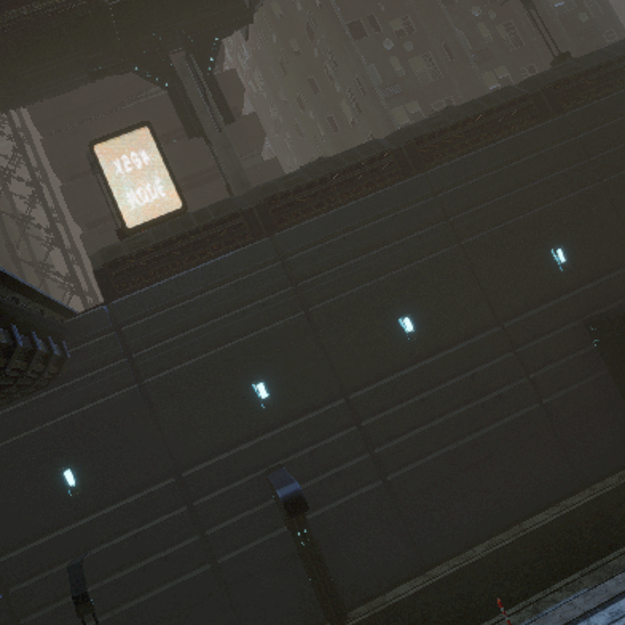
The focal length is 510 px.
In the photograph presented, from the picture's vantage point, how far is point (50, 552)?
14.6 meters

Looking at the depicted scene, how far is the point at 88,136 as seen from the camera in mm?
27334

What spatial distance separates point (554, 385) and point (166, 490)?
13.3 meters

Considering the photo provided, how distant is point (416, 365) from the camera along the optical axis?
17.8 m

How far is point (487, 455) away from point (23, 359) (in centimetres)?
1449

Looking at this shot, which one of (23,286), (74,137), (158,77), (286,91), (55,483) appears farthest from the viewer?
(286,91)

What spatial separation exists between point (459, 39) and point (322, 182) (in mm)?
18716

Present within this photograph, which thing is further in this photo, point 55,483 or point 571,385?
point 571,385

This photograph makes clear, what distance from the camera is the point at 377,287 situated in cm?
1785

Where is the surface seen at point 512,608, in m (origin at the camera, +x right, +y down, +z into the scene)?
(4.85, 7.35, 13.54)

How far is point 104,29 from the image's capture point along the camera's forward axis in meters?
19.9

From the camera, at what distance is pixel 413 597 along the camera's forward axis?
15670 millimetres

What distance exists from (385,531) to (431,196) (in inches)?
454

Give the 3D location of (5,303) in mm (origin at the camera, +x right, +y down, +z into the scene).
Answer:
(-6948, -201, 10683)

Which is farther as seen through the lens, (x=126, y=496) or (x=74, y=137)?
(x=74, y=137)

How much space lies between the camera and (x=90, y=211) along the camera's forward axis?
26.7 meters

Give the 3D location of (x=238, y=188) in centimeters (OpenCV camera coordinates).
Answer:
(-312, -505, 2056)

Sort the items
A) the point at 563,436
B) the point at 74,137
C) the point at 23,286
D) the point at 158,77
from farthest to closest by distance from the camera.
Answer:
the point at 74,137 > the point at 158,77 > the point at 563,436 > the point at 23,286

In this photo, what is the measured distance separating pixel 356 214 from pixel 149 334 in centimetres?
820

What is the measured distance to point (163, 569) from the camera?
1515 cm

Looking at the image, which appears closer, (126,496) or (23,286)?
(23,286)

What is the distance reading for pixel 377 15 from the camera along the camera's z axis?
30936 millimetres

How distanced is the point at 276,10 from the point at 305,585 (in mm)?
34860
